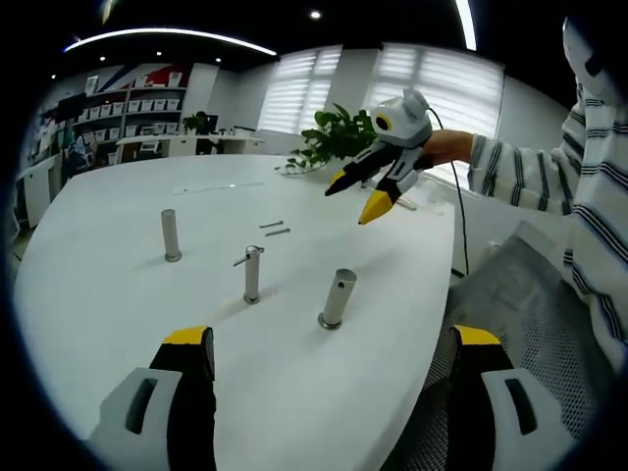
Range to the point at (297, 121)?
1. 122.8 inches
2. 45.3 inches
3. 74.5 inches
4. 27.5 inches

1

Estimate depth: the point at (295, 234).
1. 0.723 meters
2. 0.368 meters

2

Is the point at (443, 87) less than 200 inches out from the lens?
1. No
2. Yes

2

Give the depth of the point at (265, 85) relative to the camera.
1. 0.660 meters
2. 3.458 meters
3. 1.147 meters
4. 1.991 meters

2

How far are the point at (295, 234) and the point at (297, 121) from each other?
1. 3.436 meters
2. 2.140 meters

1

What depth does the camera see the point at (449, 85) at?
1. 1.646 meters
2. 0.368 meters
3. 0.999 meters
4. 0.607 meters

1

